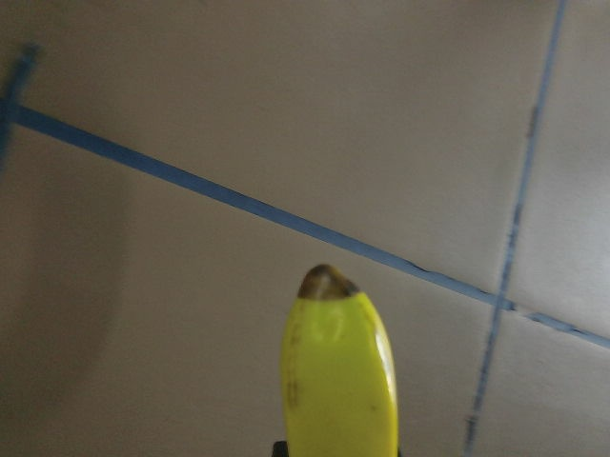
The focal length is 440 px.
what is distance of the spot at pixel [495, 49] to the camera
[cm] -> 44.6 centimetres.
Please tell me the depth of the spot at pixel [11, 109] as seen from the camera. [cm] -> Maybe 24.3 centimetres.
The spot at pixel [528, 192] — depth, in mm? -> Its depth is about 496 millimetres.
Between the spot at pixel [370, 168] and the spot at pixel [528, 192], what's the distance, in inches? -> That's roughly 9.0 inches.
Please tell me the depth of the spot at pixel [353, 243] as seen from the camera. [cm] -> About 37.3 centimetres from the camera.
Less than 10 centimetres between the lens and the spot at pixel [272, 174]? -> No.
